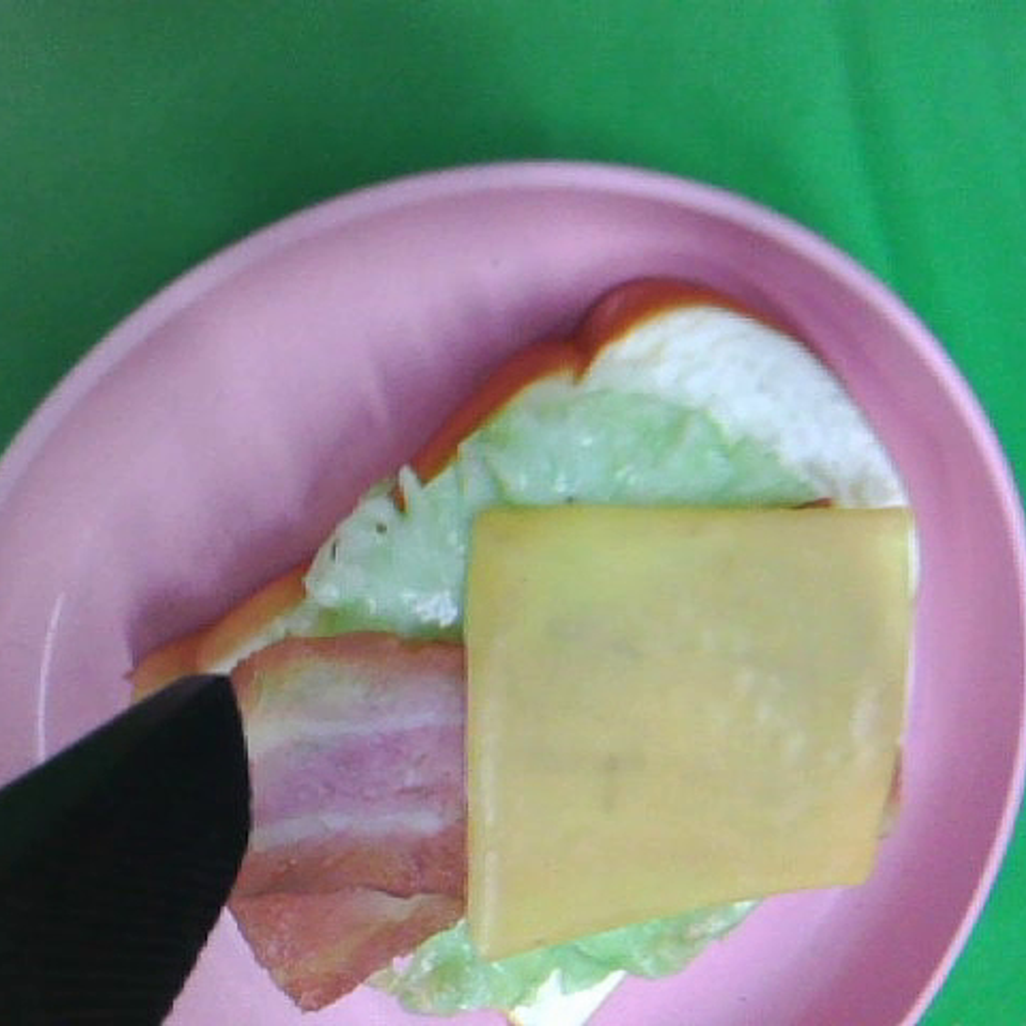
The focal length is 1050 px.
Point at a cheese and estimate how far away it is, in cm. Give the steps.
Pixel: (691, 672)
Edges: (688, 509), (688, 909)
Size in the image = 909 - 509 = 400 px
True size ≈ 7.8 cm
Distance = focal length · true size / size in the image = 1050 · 7.8 / 400 = 20.5 cm
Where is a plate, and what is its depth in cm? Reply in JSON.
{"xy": [206, 443], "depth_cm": 17.9}
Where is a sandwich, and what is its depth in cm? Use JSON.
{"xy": [682, 415], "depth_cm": 19.0}
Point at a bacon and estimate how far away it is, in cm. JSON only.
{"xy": [353, 717], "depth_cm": 17.6}
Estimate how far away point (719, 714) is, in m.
0.197
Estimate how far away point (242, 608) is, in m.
0.182
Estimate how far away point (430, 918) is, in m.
0.188
